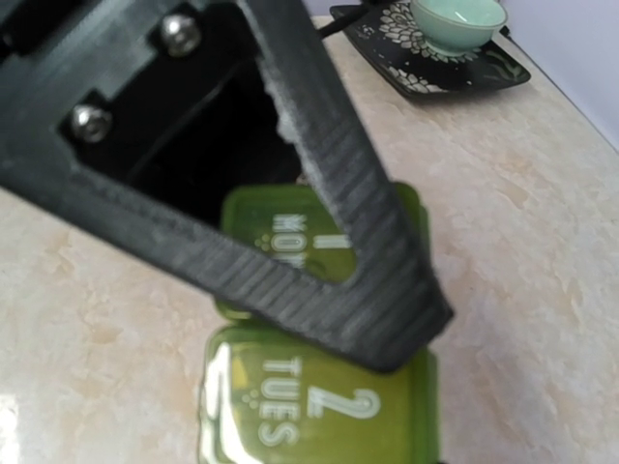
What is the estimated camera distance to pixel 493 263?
1.268ft

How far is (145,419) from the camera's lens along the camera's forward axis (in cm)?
27.3

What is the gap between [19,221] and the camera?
0.346 metres

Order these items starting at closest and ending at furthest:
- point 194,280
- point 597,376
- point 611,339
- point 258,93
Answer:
point 194,280
point 258,93
point 597,376
point 611,339

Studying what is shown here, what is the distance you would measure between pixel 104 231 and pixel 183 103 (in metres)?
0.029

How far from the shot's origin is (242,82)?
116 mm

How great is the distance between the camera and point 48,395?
0.271 m

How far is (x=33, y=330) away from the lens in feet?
0.968

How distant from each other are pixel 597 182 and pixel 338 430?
0.513m

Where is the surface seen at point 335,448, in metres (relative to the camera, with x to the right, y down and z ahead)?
(0.005, 0.034, 0.075)

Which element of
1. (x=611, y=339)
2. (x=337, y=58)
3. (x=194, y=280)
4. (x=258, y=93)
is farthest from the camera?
(x=337, y=58)

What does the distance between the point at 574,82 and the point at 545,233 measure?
0.305 meters

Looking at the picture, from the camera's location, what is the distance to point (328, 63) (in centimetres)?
7.4

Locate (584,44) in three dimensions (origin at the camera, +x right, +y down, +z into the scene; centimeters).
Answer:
(36.4, -24.4, 56.7)

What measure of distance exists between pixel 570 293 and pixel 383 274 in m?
0.373

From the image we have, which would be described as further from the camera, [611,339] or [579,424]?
[611,339]

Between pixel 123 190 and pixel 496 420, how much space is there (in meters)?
0.306

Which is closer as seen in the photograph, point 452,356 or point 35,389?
point 35,389

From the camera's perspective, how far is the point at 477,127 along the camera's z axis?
0.502 metres

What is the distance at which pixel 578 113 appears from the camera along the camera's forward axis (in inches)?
21.98

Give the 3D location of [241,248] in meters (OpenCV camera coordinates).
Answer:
(-0.009, 0.002, 0.073)

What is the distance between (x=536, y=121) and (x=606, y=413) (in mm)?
341

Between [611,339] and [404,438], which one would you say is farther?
[611,339]
